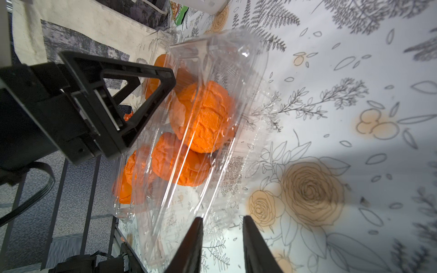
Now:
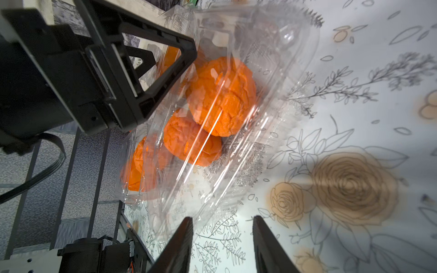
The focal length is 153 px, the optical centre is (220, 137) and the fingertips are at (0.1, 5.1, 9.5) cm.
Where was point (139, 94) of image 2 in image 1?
[121, 127]
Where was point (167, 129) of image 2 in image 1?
[154, 153]
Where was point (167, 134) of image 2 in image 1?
[155, 158]
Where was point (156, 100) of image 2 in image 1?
[137, 129]
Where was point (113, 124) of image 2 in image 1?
[99, 152]
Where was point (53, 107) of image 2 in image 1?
[41, 140]
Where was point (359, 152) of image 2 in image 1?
[315, 161]
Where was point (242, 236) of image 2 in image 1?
[226, 242]
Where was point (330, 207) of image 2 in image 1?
[295, 211]
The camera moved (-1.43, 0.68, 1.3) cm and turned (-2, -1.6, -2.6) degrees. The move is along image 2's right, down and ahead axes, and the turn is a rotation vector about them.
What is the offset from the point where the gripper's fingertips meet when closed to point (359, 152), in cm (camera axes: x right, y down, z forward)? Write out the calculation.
Match in image 1: (315, 161)
Lens distortion: small
Corrected for the turn = (315, 161) rotated by (2, 1.6, 2.6) degrees = (319, 160)
Parallax in x = 319 - 359 = -40 px
Pixels from centre = 319 - 220 = 99 px
Depth = (focal length * move right - pixels from centre * move ahead) / parallax = (153 * (-1.43) - 99 * 1.3) / (-40) = (-218.79 - 128.7) / (-40) = -347.49 / (-40) = 8.7 cm
Right of the camera = (x - centre x) * depth / focal length = (359 - 220) * 8.7 / 153 = 7.9 cm
Down from the camera = (y - centre y) * depth / focal length = (152 - 137) * 8.7 / 153 = 0.9 cm
From the fingertips = (right, down, depth) - fingertips = (7.9, 0.9, 8.7) - (0.1, 5.1, 9.5) = (7.8, -4.2, -0.8) cm
Would closing now pinch that exact spot? no
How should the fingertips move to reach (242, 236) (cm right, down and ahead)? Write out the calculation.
Match in image 1: (226, 242)
Lens distortion: small
Corrected for the turn = (226, 242) rotated by (2, 1.6, 2.6) degrees = (226, 235)
Parallax in x = 226 - 242 = -16 px
Pixels from centre = 226 - 220 = 6 px
Depth = (focal length * move right - pixels from centre * move ahead) / parallax = (153 * (-1.43) - 6 * 1.3) / (-16) = (-218.79 - 7.8) / (-16) = -226.59 / (-16) = 14.2 cm
Right of the camera ~ 2.0 cm
Down from the camera ~ 8.5 cm
From the fingertips = (right, down, depth) - fingertips = (2.0, 8.5, 14.2) - (0.1, 5.1, 9.5) = (1.9, 3.4, 4.7) cm
Would closing now pinch that exact spot? no
